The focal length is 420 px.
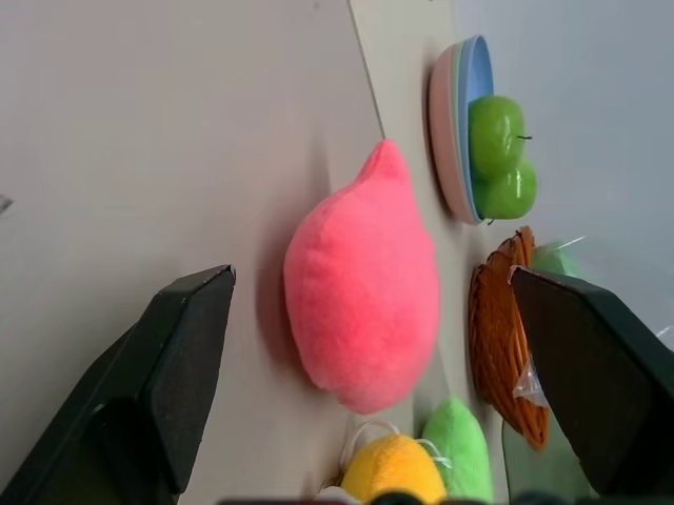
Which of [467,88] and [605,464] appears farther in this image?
[467,88]

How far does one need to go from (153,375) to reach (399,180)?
0.125 metres

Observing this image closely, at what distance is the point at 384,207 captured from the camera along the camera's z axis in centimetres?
14.9

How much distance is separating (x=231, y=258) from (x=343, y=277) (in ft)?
0.113

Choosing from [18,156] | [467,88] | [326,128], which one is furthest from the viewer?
[467,88]

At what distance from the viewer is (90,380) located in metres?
0.061

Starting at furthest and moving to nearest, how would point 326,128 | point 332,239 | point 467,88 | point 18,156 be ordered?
point 467,88, point 326,128, point 332,239, point 18,156

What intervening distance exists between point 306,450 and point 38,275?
0.368ft

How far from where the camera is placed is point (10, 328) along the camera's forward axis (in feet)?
0.252

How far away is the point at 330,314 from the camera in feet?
0.416

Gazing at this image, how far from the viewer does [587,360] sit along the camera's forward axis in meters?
0.073

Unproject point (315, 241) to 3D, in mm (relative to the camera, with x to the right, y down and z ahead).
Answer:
(-7, -4, 127)

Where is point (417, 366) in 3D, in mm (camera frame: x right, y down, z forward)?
(30, 42, 153)

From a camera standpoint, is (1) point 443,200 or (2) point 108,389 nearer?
(2) point 108,389

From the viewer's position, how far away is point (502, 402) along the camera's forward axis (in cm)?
40.9

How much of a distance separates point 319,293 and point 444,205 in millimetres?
308

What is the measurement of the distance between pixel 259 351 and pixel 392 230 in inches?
2.41

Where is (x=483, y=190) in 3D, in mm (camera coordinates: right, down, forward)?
(149, -64, 420)

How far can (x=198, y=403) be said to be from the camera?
0.250 feet

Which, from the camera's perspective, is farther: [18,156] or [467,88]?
[467,88]

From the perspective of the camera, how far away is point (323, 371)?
0.434ft

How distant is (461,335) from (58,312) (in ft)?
1.237

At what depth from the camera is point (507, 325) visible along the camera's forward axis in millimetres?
412
